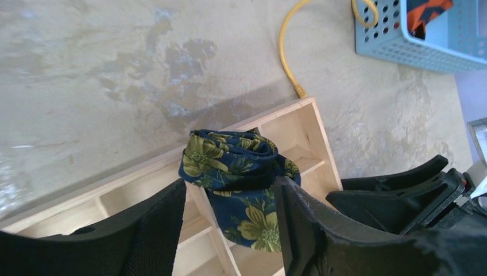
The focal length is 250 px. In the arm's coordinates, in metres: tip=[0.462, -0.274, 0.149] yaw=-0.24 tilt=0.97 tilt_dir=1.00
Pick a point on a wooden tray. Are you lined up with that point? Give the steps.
Wooden tray: pixel (208, 256)
Going straight down, the gripper lands at: (211, 176)
Offset right in the image: about 0.028 m
Offset up in the image: about -0.096 m
Image right, in the arm's axes = (cos(yaw), sin(yaw)) = (cos(-0.24), sin(-0.24)) = (0.971, -0.238)
Image up, in the arm's axes = (-sin(yaw), cos(yaw)) = (0.238, 0.971)
Move = offset right * image right + offset up * image up = 0.028 * (0.971, -0.238) + (-0.096) * (0.238, 0.971) = (0.004, -0.100) m
Goal = tip + move = (0.462, -0.274) + (0.004, -0.100) = (0.466, -0.374) m
Length of the move = sqrt(0.004^2 + (-0.100)^2) = 0.100 m
Lined up (within 0.02 m)? 0.100 >= 0.02, so no
